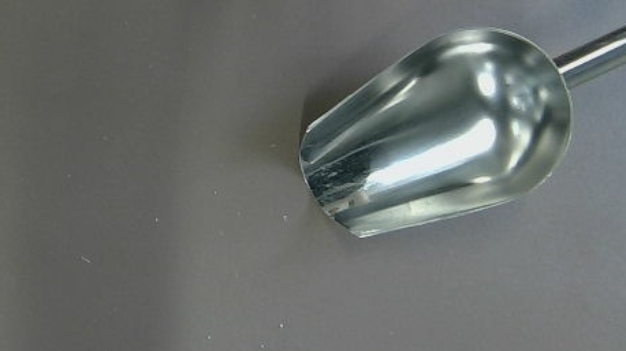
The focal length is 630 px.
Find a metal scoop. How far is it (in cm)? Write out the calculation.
Pixel: (442, 131)
Edges: (482, 28), (528, 188)
Size in pixels = √((528 − 482)² + (188 − 28)²) = 166 px
True size ≈ 9.0 cm
Depth = focal length × true size / size in pixels = 630 × 9.0 / 166 = 34.2 cm
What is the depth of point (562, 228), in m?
0.378
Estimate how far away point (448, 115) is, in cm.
35.3
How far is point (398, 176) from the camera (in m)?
0.356
